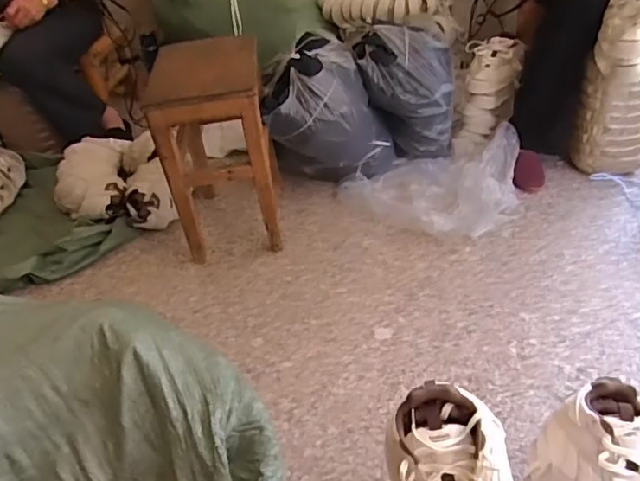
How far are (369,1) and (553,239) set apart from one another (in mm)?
965

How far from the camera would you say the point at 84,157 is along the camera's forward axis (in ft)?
4.79

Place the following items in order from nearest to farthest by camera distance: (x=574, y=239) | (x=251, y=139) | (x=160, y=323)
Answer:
(x=160, y=323) < (x=251, y=139) < (x=574, y=239)

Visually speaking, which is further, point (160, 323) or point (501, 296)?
point (501, 296)

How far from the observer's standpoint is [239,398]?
0.86m

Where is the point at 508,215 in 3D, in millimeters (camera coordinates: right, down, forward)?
(467, -61, 1354)

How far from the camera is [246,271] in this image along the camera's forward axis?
1269 mm

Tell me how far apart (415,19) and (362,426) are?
127.4 cm

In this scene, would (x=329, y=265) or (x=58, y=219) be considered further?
(x=58, y=219)

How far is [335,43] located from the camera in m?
1.46

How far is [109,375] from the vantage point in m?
0.81

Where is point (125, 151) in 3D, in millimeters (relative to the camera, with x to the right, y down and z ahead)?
(-551, -251, 1548)

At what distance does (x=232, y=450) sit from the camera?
0.82 meters

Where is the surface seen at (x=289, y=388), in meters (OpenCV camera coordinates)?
(-0.057, 0.272, 1.008)

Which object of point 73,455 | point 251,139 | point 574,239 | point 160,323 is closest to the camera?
point 73,455

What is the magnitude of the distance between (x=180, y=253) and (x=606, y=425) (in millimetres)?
1004

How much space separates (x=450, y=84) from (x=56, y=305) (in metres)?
1.11

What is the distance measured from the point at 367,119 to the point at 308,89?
20.0cm

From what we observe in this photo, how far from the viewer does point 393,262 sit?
50.79 inches

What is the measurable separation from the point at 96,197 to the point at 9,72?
0.48 metres

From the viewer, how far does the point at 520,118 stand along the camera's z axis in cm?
157.5

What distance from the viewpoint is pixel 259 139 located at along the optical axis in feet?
3.70

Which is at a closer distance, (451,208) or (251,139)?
(251,139)
